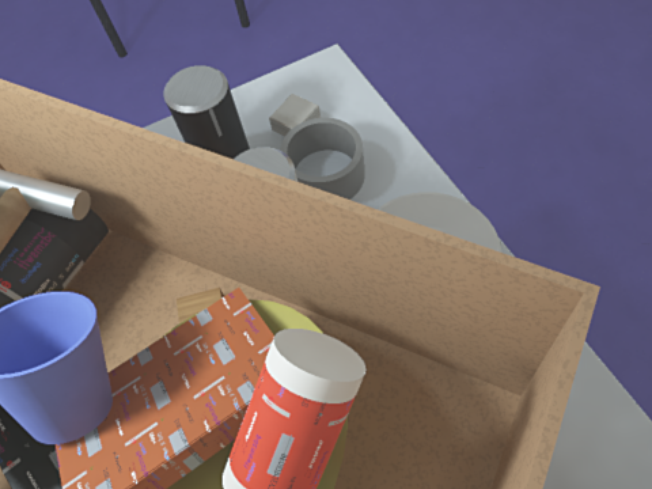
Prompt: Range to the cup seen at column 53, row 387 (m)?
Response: Close to 0.414 meters.

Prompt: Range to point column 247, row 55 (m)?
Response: Close to 1.790 meters.

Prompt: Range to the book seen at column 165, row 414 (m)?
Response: Close to 0.450 meters.

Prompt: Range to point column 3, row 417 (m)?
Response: Close to 0.540 meters.

